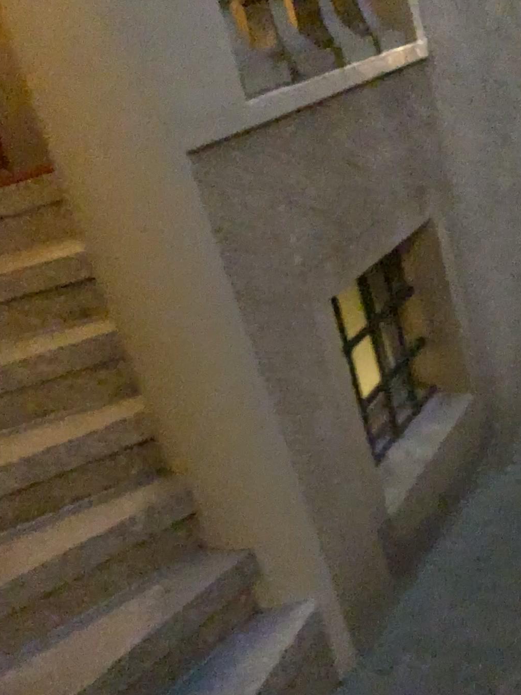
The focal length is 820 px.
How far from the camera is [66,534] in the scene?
186 centimetres

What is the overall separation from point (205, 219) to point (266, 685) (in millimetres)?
1058

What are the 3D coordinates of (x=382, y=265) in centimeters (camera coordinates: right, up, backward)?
(43, 29, -294)

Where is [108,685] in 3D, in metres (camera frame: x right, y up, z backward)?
(-0.32, -0.71, -1.71)

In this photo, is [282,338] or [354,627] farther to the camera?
[354,627]

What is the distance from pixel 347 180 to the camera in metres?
2.40

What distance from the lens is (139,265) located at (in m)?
1.73

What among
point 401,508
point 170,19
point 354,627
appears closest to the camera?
point 170,19

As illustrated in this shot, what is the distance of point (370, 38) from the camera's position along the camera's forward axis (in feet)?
8.83

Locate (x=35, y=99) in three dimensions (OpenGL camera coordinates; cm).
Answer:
(-45, 49, -167)

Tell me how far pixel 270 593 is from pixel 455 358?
4.48ft

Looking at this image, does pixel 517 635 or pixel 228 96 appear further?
pixel 517 635

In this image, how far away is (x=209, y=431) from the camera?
6.08ft

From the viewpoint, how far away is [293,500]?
2.00 metres

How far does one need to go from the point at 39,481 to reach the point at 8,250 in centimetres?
75

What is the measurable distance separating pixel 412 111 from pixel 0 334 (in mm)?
1583

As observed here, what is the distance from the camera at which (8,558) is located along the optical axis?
1817mm

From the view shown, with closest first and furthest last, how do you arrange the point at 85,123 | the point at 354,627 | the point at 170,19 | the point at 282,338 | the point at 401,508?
1. the point at 85,123
2. the point at 170,19
3. the point at 282,338
4. the point at 354,627
5. the point at 401,508

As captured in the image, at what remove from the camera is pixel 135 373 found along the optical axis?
1887mm

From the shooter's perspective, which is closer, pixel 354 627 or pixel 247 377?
pixel 247 377

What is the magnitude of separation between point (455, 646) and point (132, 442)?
1.00 metres

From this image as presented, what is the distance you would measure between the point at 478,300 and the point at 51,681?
2289 millimetres

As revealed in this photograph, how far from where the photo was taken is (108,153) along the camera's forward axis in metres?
1.66
